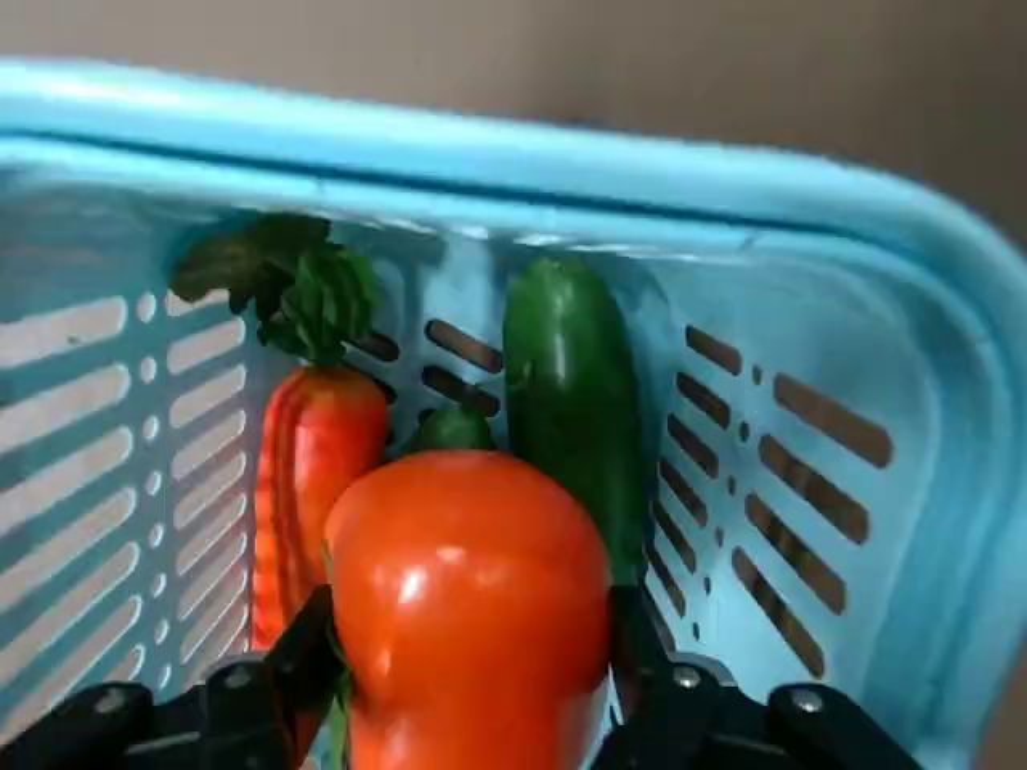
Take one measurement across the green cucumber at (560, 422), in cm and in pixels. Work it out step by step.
Physical span ≈ 4.5 cm
Edges: (509, 427), (640, 416)
Apparent span = √((640 − 509)² + (427 − 416)²) = 131 px
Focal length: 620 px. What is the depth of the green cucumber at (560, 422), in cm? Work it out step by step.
Distance = focal length × physical span ÷ apparent span = 620 × 4.5 ÷ 131 = 21.3 cm
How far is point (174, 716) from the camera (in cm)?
9.9
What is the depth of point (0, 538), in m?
0.123
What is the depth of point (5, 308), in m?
0.114
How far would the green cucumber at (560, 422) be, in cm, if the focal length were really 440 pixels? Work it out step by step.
Distance = focal length × physical span ÷ apparent span = 440 × 4.5 ÷ 131 = 15.1 cm
